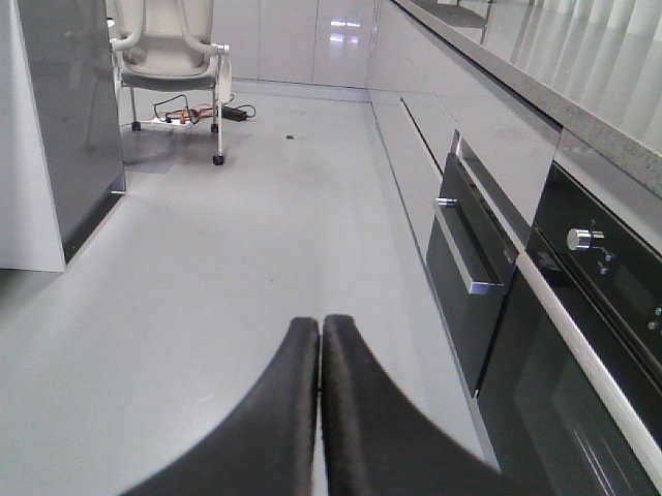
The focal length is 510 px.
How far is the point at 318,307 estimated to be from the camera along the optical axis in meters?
1.62

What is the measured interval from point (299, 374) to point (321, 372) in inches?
0.55

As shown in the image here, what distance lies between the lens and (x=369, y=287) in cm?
174.1

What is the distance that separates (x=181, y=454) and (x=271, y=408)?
1.19 meters

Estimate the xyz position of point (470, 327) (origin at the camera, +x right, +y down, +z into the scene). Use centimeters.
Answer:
(37.1, 24.5, 125.1)

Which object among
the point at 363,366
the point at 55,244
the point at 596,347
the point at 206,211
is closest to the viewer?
the point at 363,366

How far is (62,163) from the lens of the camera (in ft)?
5.42

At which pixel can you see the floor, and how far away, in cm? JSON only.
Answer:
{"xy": [239, 258], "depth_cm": 183.9}

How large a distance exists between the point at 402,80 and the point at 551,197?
1641 millimetres

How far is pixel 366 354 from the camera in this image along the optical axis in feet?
0.32

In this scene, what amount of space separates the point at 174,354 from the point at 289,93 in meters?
2.88

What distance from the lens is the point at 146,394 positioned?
4.169 feet

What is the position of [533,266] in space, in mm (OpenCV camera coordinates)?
(369, 67, 881)

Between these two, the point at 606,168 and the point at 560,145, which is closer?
the point at 606,168

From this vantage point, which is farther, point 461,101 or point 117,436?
point 461,101

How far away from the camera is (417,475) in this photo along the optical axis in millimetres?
61

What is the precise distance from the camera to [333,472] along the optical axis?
0.09 meters

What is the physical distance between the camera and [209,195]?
7.464ft
